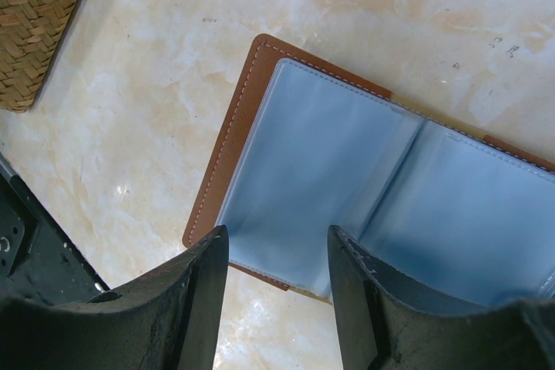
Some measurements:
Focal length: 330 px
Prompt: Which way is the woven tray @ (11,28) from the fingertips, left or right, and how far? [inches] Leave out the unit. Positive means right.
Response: -6.4

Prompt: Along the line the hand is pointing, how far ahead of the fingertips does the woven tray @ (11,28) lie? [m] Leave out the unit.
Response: 0.122

